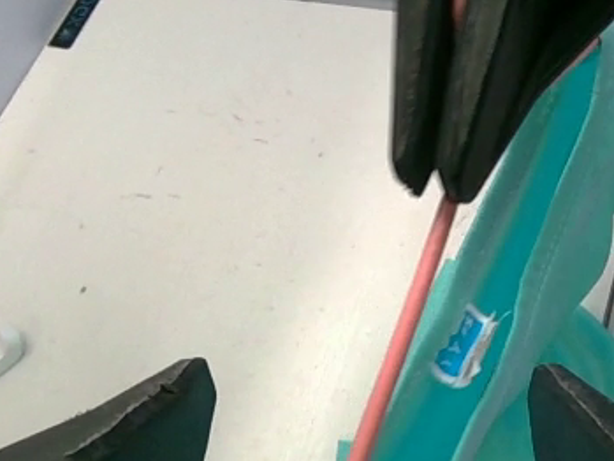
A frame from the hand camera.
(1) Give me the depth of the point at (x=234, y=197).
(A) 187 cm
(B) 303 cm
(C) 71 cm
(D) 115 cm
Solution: (C) 71 cm
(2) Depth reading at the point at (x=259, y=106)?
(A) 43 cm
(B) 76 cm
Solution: (B) 76 cm
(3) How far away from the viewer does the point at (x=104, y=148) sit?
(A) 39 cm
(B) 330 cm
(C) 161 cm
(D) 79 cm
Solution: (D) 79 cm
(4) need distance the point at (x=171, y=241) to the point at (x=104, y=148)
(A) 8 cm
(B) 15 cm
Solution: (B) 15 cm
